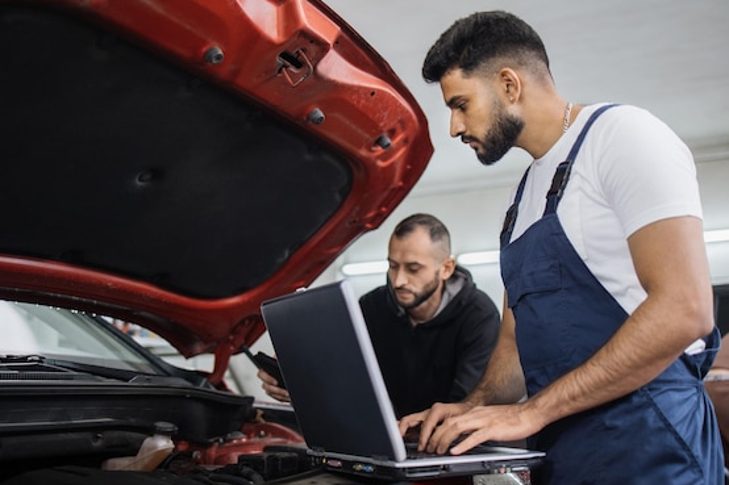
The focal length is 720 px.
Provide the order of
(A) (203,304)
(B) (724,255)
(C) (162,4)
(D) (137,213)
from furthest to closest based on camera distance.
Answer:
(B) (724,255) > (A) (203,304) > (D) (137,213) > (C) (162,4)

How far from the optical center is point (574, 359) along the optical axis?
134 centimetres

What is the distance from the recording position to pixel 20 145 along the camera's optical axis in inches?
53.3

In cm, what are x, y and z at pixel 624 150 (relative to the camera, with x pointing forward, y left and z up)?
(131, -47, 17)

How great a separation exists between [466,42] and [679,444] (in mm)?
951

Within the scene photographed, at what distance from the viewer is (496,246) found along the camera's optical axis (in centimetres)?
736

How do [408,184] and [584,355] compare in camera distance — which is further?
[408,184]

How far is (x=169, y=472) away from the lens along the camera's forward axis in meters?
1.49

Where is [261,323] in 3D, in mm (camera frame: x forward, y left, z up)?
(2195, 312, -247)

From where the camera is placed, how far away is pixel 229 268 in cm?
195

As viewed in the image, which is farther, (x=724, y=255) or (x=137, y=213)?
(x=724, y=255)

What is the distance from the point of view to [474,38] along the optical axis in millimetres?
1634

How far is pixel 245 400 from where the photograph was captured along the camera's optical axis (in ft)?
7.24

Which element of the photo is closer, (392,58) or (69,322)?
(69,322)

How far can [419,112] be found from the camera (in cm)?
166

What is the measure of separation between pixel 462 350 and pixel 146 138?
1610mm

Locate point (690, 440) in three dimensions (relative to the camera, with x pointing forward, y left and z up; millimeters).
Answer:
(1245, -568, -346)

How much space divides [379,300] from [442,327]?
1.06ft

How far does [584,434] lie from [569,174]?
0.50 meters

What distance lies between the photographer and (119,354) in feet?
7.11

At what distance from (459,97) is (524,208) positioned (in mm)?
290

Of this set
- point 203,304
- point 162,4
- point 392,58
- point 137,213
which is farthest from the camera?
point 392,58

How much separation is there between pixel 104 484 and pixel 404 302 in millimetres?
1686
